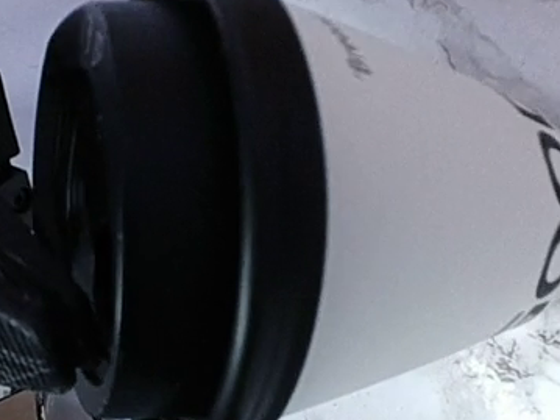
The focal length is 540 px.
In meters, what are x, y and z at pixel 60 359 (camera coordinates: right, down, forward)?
(-0.029, 0.020, 0.066)

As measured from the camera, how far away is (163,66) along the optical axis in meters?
0.066

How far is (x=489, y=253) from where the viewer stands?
0.088 m

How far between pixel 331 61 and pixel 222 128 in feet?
0.065

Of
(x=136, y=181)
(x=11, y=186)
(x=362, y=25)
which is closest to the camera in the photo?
(x=136, y=181)

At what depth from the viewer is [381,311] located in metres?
0.076

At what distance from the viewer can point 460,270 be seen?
84mm

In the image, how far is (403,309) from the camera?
79 mm

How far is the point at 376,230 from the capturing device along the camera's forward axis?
0.071 metres

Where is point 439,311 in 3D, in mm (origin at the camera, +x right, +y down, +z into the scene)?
(26, 16, 85)

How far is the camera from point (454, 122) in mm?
85

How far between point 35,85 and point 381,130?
0.556 meters

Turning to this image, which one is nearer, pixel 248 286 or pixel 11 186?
pixel 248 286

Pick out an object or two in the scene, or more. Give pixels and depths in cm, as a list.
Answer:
- white paper cup (420, 199): 7.5 cm

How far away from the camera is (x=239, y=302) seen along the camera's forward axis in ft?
0.212

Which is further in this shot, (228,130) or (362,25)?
(362,25)

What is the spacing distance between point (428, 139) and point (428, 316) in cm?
2.8

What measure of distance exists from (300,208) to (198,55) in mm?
24
